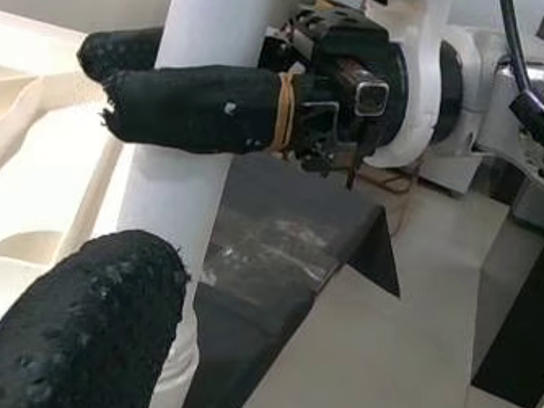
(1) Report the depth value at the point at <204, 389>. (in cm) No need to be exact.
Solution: 37 cm.
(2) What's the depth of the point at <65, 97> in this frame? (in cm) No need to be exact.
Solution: 56 cm.
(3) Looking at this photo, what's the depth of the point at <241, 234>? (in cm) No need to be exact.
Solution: 54 cm.
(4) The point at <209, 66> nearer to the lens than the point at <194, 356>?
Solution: Yes.
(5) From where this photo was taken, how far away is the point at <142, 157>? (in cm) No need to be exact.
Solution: 25 cm.
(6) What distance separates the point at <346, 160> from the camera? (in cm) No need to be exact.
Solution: 26 cm.
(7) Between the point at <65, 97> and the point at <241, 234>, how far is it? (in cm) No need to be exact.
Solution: 18 cm.
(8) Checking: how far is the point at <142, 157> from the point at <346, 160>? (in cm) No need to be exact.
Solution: 8 cm.
